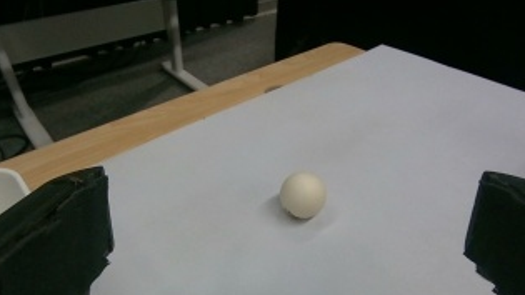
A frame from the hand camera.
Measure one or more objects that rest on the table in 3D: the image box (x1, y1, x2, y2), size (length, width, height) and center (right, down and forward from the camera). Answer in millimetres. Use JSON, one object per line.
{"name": "white ball", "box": [280, 172, 327, 220], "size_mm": [38, 28, 37], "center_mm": [35, 46, 311]}

